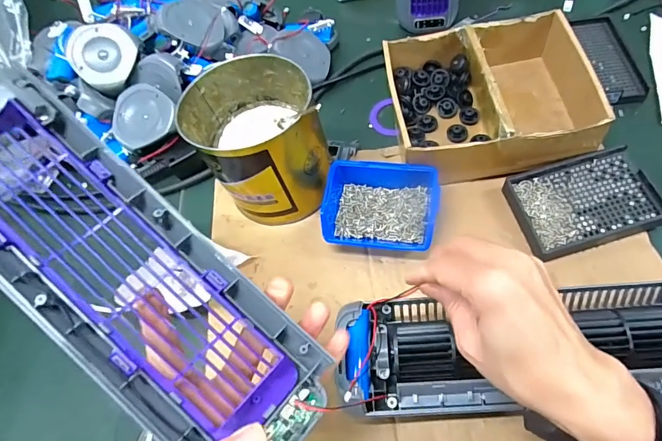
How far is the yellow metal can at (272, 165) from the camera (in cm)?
41.8
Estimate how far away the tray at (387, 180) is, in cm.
41.7
